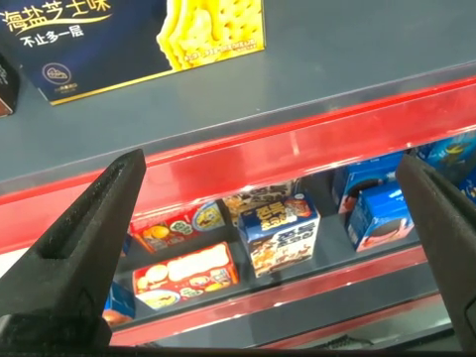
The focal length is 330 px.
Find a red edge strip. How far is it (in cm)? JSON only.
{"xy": [224, 178], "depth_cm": 21.1}
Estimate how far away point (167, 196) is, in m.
0.209
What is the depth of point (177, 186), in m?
0.207
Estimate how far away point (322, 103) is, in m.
0.202
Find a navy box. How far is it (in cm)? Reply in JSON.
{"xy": [116, 40], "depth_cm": 19.5}
